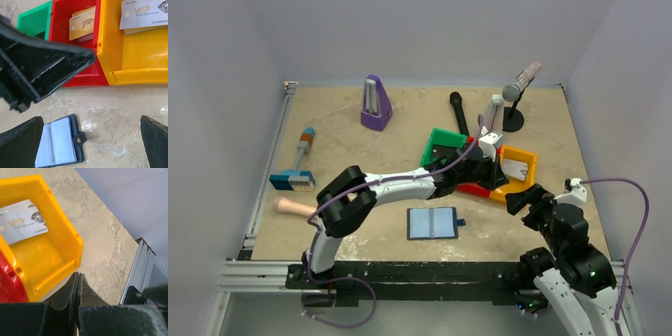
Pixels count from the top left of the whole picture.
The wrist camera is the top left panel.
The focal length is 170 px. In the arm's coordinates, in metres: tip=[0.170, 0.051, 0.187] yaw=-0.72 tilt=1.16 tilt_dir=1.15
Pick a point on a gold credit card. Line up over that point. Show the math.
Gold credit card: pixel (81, 18)
Where the gripper would land: (149, 126)
Offset right in the picture: about -0.116 m
Offset up in the picture: about 0.226 m
Picture right, in the arm's axes = (cos(yaw), sin(yaw)) = (cos(-0.72), sin(-0.72)) = (0.752, -0.659)
Picture up, in the arm's axes = (-sin(yaw), cos(yaw)) = (0.659, 0.752)
Move = offset right * picture right + offset up * picture up = -0.116 * (0.752, -0.659) + 0.226 * (0.659, 0.752) = (0.062, 0.246) m
Goal = tip + move = (0.170, 0.051) + (0.062, 0.246) = (0.232, 0.297) m
Length of the move = sqrt(0.062^2 + 0.246^2) = 0.254 m
Lined up to begin with (within 0.02 m)? 0.254 >= 0.02, so no
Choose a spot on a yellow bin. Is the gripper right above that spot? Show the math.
Yellow bin: pixel (145, 74)
Where the gripper would land: (149, 126)
Offset right in the picture: about 0.010 m (as if seen from straight overhead; perspective puts the point's pixel left of the landing spot)
Offset up in the picture: about 0.078 m
Picture right, in the arm's axes = (cos(yaw), sin(yaw)) = (cos(-0.72), sin(-0.72)) = (0.752, -0.659)
Picture up, in the arm's axes = (-sin(yaw), cos(yaw)) = (0.659, 0.752)
Move = offset right * picture right + offset up * picture up = 0.010 * (0.752, -0.659) + 0.078 * (0.659, 0.752) = (0.059, 0.052) m
Goal = tip + move = (0.170, 0.051) + (0.059, 0.052) = (0.229, 0.103) m
Length of the move = sqrt(0.059^2 + 0.052^2) = 0.079 m
Lined up (within 0.02 m)? 0.079 >= 0.02, so no
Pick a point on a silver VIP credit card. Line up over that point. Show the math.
Silver VIP credit card: pixel (145, 11)
Where the gripper would land: (149, 126)
Offset right in the picture: about 0.017 m (as if seen from straight overhead; perspective puts the point's pixel left of the landing spot)
Offset up in the picture: about 0.189 m
Picture right, in the arm's axes = (cos(yaw), sin(yaw)) = (cos(-0.72), sin(-0.72)) = (0.752, -0.659)
Picture up, in the arm's axes = (-sin(yaw), cos(yaw)) = (0.659, 0.752)
Move = offset right * picture right + offset up * picture up = 0.017 * (0.752, -0.659) + 0.189 * (0.659, 0.752) = (0.137, 0.131) m
Goal = tip + move = (0.170, 0.051) + (0.137, 0.131) = (0.307, 0.182) m
Length of the move = sqrt(0.137^2 + 0.131^2) = 0.190 m
Lined up to begin with (within 0.02 m)? 0.190 >= 0.02, so no
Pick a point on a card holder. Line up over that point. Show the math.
Card holder: pixel (60, 142)
Where the gripper would land: (149, 126)
Offset right in the picture: about -0.196 m
Offset up in the picture: about -0.033 m
Picture right, in the arm's axes = (cos(yaw), sin(yaw)) = (cos(-0.72), sin(-0.72)) = (0.752, -0.659)
Picture up, in the arm's axes = (-sin(yaw), cos(yaw)) = (0.659, 0.752)
Move = offset right * picture right + offset up * picture up = -0.196 * (0.752, -0.659) + (-0.033) * (0.659, 0.752) = (-0.169, 0.104) m
Goal = tip + move = (0.170, 0.051) + (-0.169, 0.104) = (0.001, 0.155) m
Length of the move = sqrt((-0.169)^2 + 0.104^2) = 0.198 m
Lined up to begin with (within 0.02 m)? 0.198 >= 0.02, so no
